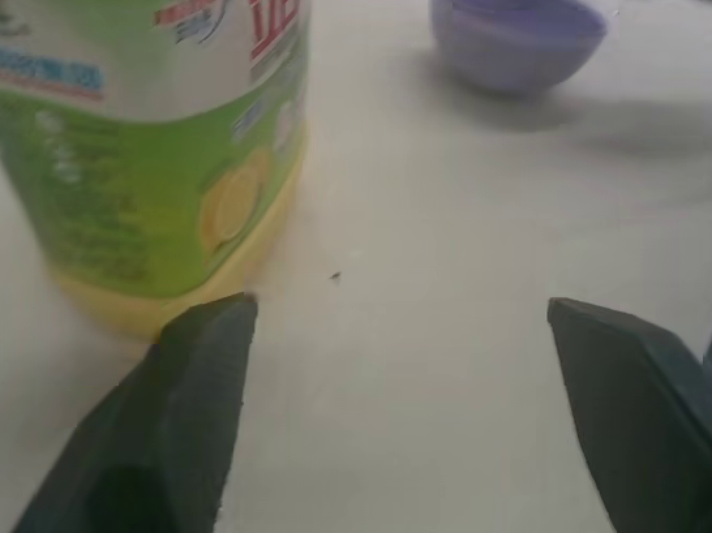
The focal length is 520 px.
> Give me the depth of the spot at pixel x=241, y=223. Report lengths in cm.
17.8 centimeters
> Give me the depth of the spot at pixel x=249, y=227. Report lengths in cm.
18.6 centimeters
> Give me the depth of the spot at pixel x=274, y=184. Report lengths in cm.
19.4 centimeters
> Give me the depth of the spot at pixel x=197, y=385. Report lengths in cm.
7.0 centimeters
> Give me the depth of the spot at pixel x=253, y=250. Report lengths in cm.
19.9 centimeters
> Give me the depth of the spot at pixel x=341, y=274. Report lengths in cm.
22.7 centimeters
